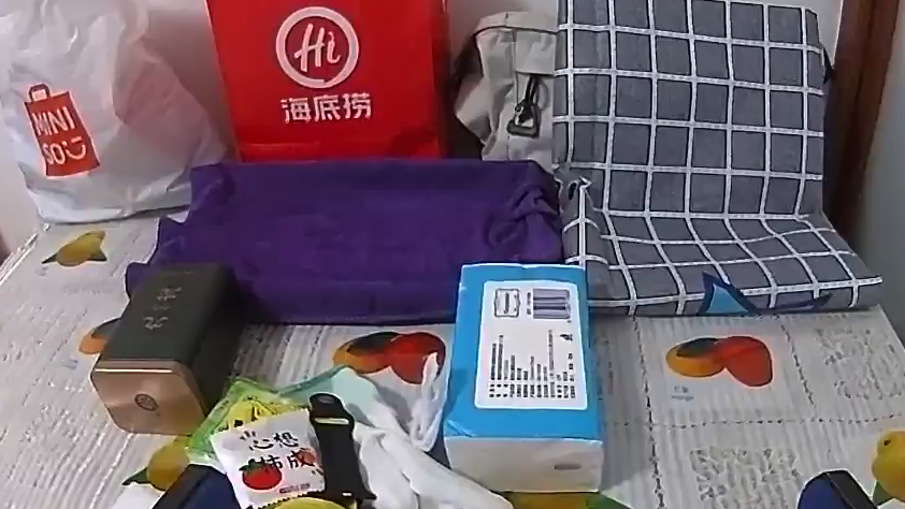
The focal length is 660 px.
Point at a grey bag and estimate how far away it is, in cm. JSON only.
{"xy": [506, 63], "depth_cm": 63.1}
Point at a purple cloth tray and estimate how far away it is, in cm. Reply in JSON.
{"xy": [357, 237], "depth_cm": 59.7}
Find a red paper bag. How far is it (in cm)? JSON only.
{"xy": [328, 15], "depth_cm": 57.5}
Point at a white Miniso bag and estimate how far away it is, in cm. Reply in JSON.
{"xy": [106, 135], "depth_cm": 54.7}
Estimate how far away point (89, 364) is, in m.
0.463
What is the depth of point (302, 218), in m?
0.619
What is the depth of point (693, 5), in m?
0.574
